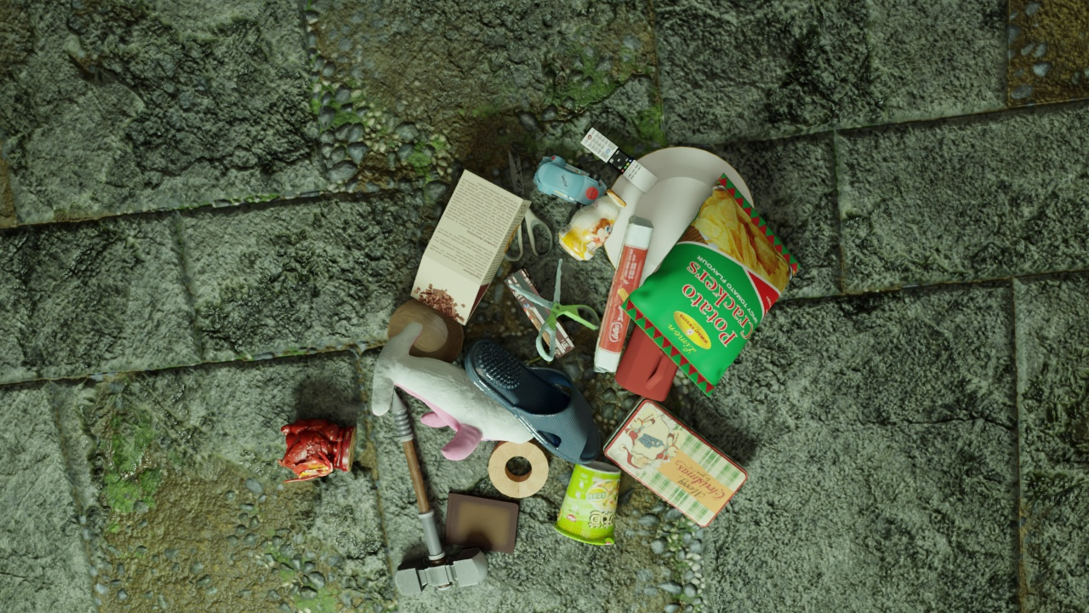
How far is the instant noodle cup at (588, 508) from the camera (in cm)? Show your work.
Edge pixels: (592, 461), (592, 544)
Physical size ≈ 12.9 cm
Apparent size = 544 - 461 = 83 px
Focal length ≈ 780 px
Distance from the camera = focal length * physical size / apparent size = 780 * 12.9 / 83 = 121.2 cm
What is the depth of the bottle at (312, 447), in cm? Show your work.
Edge pixels: (278, 460), (352, 460)
Physical size ≈ 11.3 cm
Apparent size = 352 - 278 = 74 px
Distance from the camera = focal length * physical size / apparent size = 780 * 11.3 / 74 = 119.1 cm
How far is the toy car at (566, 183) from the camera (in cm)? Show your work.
Edge pixels: (542, 159), (603, 194)
Physical size ≈ 10.5 cm
Apparent size = sqrt((603 - 542)^2 + (194 - 159)^2) = 70 px
Distance from the camera = focal length * physical size / apparent size = 780 * 10.5 / 70 = 117.0 cm
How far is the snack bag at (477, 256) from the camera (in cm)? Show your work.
Edge pixels: (497, 186), (436, 309)
Physical size ≈ 20.2 cm
Apparent size = sqrt((497 - 436)^2 + (309 - 186)^2) = 137 px
Distance from the camera = focal length * physical size / apparent size = 780 * 20.2 / 137 = 115.0 cm
